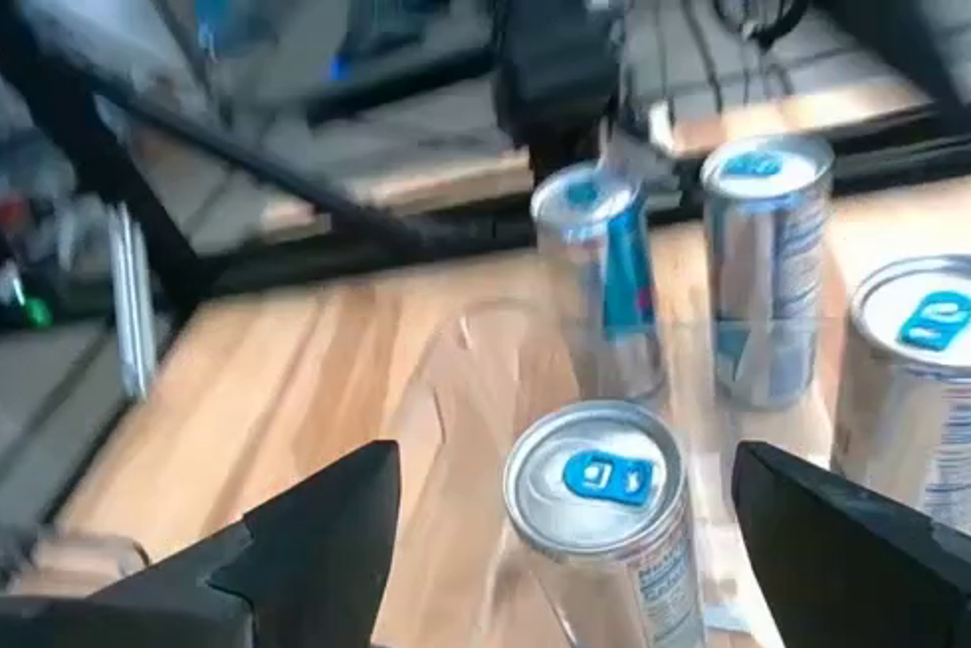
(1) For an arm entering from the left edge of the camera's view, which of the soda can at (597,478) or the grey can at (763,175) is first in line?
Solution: the soda can
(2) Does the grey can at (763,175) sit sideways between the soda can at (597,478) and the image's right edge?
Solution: yes
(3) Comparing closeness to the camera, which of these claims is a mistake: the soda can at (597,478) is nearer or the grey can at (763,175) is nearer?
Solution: the grey can is nearer
